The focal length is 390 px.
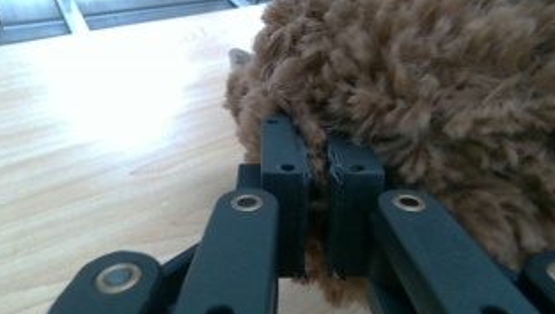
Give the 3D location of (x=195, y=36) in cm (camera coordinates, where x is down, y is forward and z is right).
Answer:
(-13.9, 44.3, -9.4)

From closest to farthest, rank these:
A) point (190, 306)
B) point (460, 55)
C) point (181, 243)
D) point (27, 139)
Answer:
point (190, 306) → point (460, 55) → point (181, 243) → point (27, 139)

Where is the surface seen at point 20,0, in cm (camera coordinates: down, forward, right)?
(-65.8, 161.1, -108.3)

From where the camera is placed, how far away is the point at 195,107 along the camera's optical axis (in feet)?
1.16

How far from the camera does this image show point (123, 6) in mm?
1718

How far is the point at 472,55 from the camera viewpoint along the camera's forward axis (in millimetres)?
86

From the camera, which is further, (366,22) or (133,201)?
(133,201)

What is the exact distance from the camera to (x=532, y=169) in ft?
0.28

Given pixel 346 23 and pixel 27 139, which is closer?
pixel 346 23

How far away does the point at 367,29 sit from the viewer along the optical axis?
0.10m

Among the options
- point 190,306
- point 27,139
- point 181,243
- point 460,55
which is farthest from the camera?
point 27,139

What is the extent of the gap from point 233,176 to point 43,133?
15.3 cm

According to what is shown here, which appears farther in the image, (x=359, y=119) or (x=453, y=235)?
(x=359, y=119)

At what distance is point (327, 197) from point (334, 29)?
1.71 inches

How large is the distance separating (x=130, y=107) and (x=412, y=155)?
0.984 ft

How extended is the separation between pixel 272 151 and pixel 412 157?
0.03 m

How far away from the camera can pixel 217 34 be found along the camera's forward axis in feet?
1.48

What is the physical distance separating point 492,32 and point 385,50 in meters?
0.02

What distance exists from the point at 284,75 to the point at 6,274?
0.22 metres

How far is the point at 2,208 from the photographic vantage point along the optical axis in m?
0.25

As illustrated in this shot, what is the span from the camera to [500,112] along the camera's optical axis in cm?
8.3

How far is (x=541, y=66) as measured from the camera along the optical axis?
0.272 ft

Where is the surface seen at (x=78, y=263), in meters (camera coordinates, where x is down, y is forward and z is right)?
(0.065, 0.235, -0.121)
